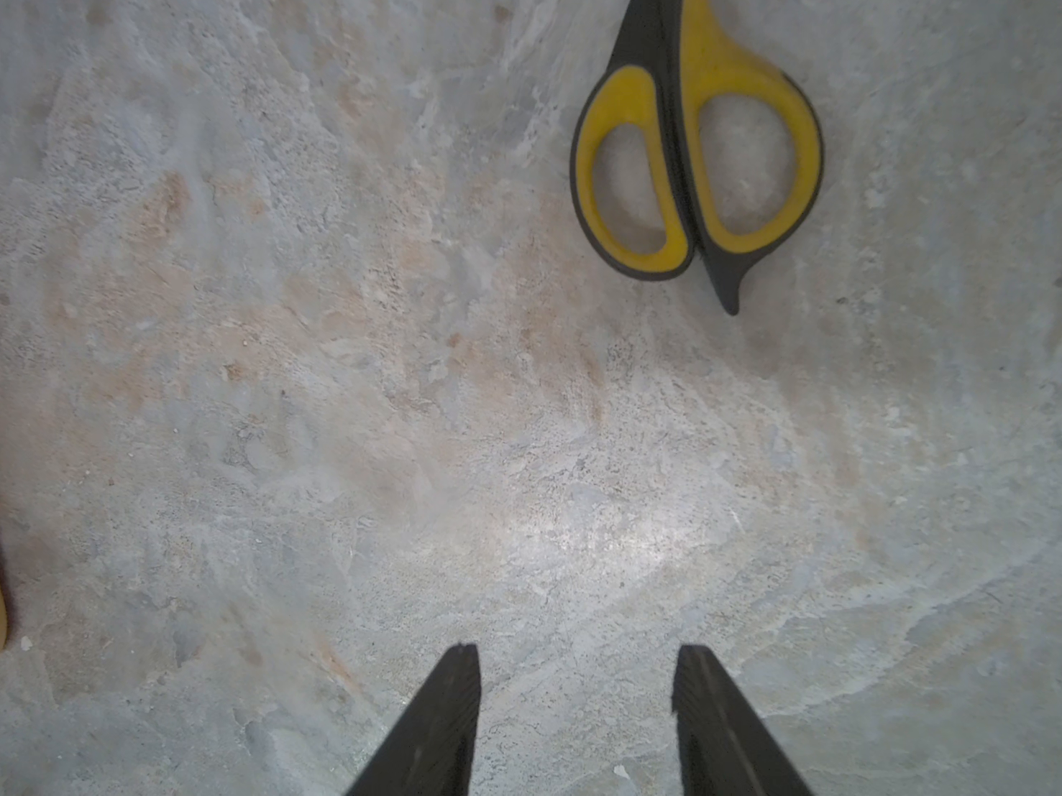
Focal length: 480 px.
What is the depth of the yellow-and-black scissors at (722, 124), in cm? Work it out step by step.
Actual span ≈ 6.4 cm
Opposite edges: (600, 80), (823, 161)
Span in the image = sqrt((823 - 600)^2 + (161 - 80)^2) = 237 px
Depth = focal length * actual span / span in the image = 480 * 6.4 / 237 = 13.0 cm
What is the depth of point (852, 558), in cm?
16.0
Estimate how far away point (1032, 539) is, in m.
0.148
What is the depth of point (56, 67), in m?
0.176
